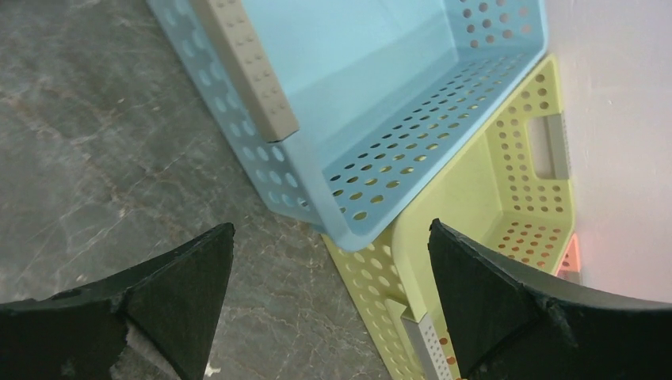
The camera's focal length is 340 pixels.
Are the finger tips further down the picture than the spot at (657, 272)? No.
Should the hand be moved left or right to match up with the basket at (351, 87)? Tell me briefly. My answer: right.
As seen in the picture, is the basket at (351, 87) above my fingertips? Yes.
